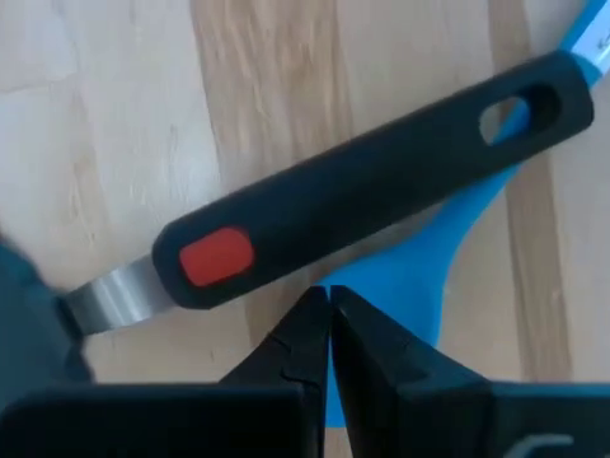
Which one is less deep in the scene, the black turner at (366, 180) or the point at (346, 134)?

It's the black turner at (366, 180).

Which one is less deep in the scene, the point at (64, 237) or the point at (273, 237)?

It's the point at (273, 237).

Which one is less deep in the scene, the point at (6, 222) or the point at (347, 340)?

It's the point at (347, 340).

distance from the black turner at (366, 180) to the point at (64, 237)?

Around 11.1 centimeters.

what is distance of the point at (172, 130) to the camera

Roughly 13.6 centimeters.

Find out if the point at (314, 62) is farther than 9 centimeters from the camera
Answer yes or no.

Yes.

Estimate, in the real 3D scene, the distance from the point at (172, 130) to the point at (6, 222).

Straight line: 7.2 centimeters.

